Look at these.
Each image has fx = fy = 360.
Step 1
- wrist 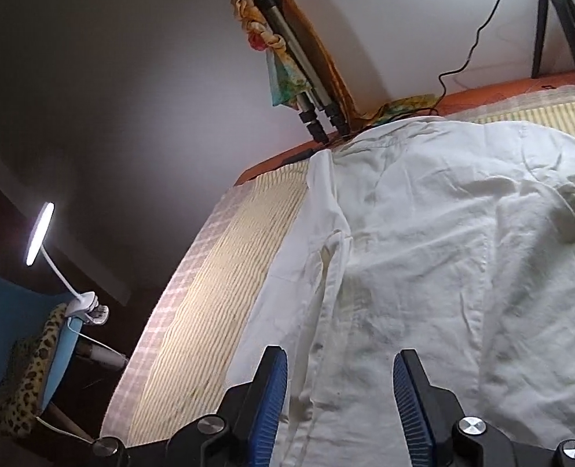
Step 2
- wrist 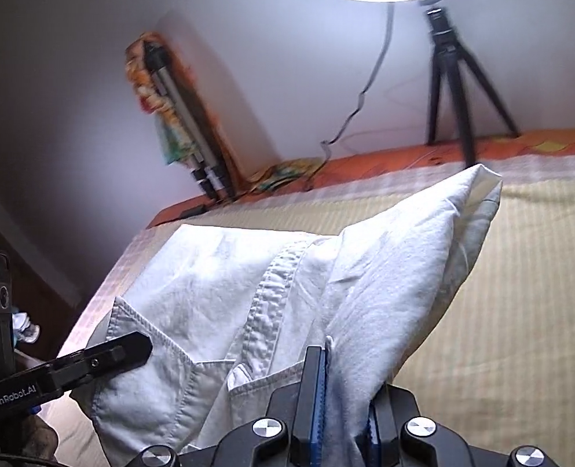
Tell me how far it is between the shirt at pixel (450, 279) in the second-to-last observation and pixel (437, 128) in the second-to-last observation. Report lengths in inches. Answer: Taking depth into account, the shirt at pixel (450, 279) in the second-to-last observation and pixel (437, 128) in the second-to-last observation are 9.8 inches apart.
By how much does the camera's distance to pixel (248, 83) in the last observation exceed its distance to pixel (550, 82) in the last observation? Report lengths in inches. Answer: The depth of pixel (248, 83) in the last observation exceeds that of pixel (550, 82) in the last observation by 7.7 inches.
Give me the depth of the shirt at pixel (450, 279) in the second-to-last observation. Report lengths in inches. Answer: Measured from the camera, the shirt at pixel (450, 279) in the second-to-last observation is 11.0 inches away.
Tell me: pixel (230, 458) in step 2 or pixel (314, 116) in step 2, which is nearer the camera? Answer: Of pixel (230, 458) in step 2 and pixel (314, 116) in step 2, the one in front from the camera's view is pixel (230, 458) in step 2.
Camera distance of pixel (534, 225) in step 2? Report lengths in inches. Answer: In camera coordinates, pixel (534, 225) in step 2 has a depth of 10.4 inches.
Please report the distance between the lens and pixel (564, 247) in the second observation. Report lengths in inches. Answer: Pixel (564, 247) in the second observation appears at a camera distance of 9.0 inches.
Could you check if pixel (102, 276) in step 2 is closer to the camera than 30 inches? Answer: No.
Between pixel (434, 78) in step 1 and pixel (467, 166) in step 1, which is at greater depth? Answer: Ranking pixel (434, 78) in step 1 and pixel (467, 166) in step 1 by depth, the farther comes out as pixel (434, 78) in step 1.
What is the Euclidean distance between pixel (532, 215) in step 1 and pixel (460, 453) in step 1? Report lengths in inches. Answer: A straight line from pixel (532, 215) in step 1 to pixel (460, 453) in step 1 would be 9.5 inches long.
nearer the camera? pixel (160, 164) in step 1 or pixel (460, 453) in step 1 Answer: Measured from the camera, the closer of pixel (160, 164) in step 1 and pixel (460, 453) in step 1 is pixel (460, 453) in step 1.
